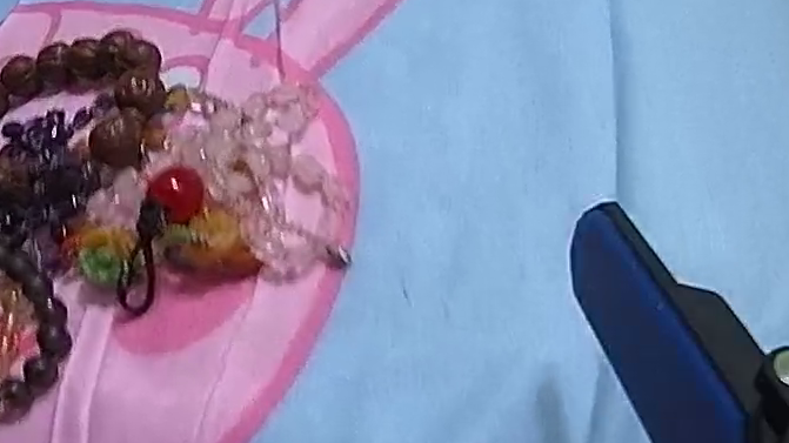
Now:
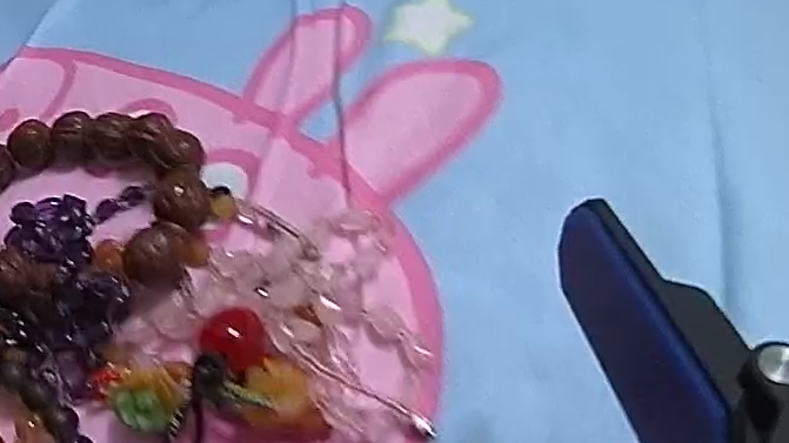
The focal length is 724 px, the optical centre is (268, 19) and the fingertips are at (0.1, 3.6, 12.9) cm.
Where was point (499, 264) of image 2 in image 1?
[409, 114]
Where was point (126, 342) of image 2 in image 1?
[92, 214]
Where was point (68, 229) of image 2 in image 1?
[47, 132]
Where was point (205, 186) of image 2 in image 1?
[162, 83]
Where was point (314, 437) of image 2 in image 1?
[247, 273]
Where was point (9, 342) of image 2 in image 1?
out of view
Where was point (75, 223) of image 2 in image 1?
[53, 127]
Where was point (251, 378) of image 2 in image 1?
[191, 223]
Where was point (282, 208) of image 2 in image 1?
[226, 93]
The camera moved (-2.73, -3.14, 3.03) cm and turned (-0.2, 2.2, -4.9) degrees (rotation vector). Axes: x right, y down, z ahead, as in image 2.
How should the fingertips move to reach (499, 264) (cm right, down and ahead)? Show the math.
Same point in image 1: (409, 114)
Lens distortion: too large to triangulate
Depth by eye ≈ 16.0 cm
Right of the camera ≈ 5.5 cm
Down from the camera ≈ 5.9 cm
Offset = (right, down, depth) - fingertips = (5.5, 5.9, 16.0) - (0.1, 3.6, 12.9) = (5.4, 2.3, 3.1) cm
Would closing now pinch that exact spot? no
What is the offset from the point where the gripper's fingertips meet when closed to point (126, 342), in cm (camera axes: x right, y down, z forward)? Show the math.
Same point in image 1: (92, 214)
Lens distortion: too large to triangulate
Depth by eye ≈ 17.0 cm
Right of the camera ≈ -3.7 cm
Down from the camera ≈ 8.3 cm
Offset = (right, down, depth) - fingertips = (-3.7, 8.3, 17.0) - (0.1, 3.6, 12.9) = (-3.8, 4.7, 4.1) cm
Would closing now pinch that exact spot? no
